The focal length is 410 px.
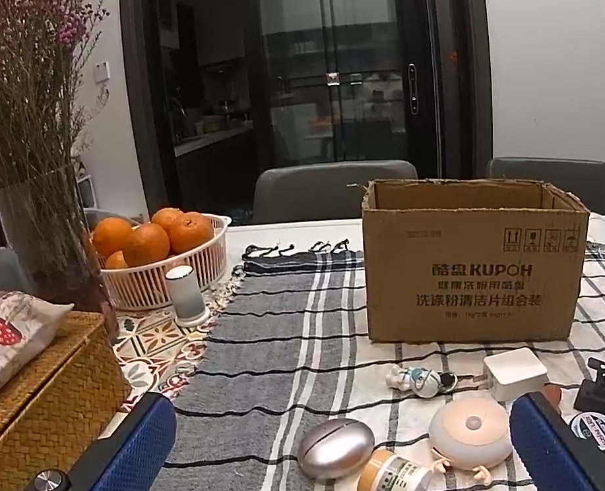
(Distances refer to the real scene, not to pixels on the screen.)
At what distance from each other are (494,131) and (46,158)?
5.152ft

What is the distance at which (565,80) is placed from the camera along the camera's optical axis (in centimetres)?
133.6

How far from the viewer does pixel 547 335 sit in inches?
14.89

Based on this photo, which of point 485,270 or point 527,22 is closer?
point 485,270

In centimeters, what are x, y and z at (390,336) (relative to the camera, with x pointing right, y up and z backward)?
(9.5, -9.8, -42.5)

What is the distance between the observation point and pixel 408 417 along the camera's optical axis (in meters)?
0.326

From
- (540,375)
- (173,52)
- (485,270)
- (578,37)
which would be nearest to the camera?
(540,375)

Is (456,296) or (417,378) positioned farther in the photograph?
(456,296)

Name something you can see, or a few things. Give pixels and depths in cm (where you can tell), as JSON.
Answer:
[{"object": "small white cup", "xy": [184, 294], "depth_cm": 51.9}, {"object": "round tin", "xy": [595, 431]}, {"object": "round pale night light", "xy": [470, 431], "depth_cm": 26.2}, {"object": "white charger", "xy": [514, 374], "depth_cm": 32.2}, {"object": "wicker tissue box", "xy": [18, 413], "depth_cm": 25.2}, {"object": "small figurine", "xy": [413, 380], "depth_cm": 34.4}]

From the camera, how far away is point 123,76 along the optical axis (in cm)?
166.5

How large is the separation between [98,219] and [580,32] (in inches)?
92.57

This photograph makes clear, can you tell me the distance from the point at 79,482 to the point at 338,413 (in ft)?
1.014

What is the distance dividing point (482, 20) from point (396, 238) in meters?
1.442

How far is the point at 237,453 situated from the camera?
30.9cm

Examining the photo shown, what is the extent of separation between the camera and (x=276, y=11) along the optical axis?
1567mm

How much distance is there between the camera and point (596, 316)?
1.332 feet

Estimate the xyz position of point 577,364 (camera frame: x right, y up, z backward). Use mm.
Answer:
(285, -120, -339)

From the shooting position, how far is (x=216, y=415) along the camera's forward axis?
1.175 feet
